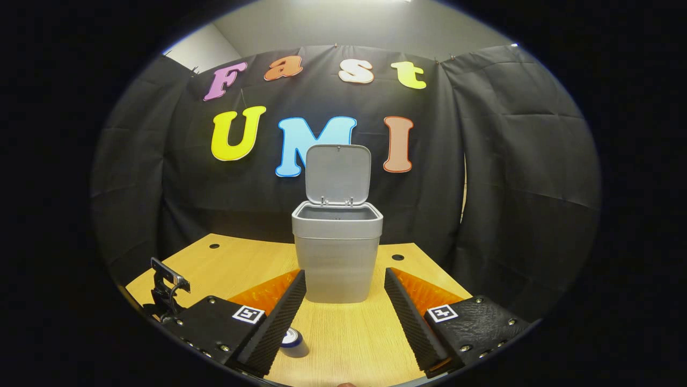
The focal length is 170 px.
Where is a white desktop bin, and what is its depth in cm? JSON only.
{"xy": [333, 183], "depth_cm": 51.3}
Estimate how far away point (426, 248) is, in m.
0.84
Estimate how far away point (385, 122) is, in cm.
70.6
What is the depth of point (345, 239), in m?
0.35
